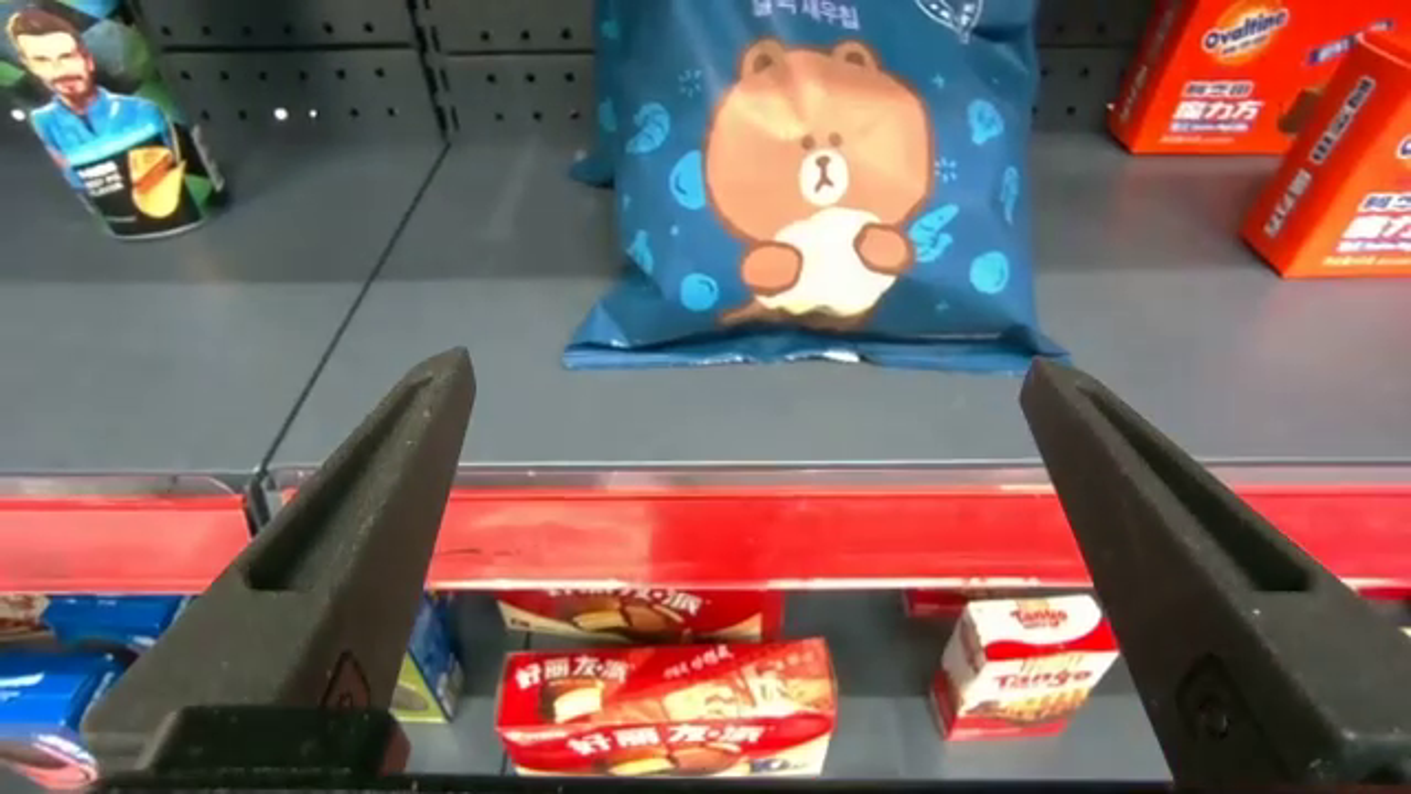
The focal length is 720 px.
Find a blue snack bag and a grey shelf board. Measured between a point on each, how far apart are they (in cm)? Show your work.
Blue snack bag: pixel (821, 135), depth ≈ 25.4 cm
Grey shelf board: pixel (1251, 356), depth ≈ 31.9 cm
Offset across the image ≈ 21.5 cm
Depth offset = 31.9 - 25.4 = 6.5 cm
Total distance = √(offset across the image² + depth offset²) = √(21.5² + 6.5²) = 22.5 cm
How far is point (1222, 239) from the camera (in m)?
0.39
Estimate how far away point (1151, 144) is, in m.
0.45
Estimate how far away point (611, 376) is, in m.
0.31
